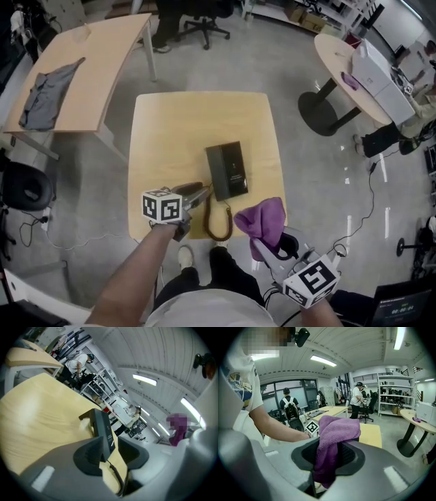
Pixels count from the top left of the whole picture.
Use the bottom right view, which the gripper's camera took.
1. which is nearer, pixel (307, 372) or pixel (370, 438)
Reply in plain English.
Looks like pixel (370, 438).
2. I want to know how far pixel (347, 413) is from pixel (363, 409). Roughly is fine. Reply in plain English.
0.8 metres or so.
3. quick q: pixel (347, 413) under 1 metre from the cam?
No
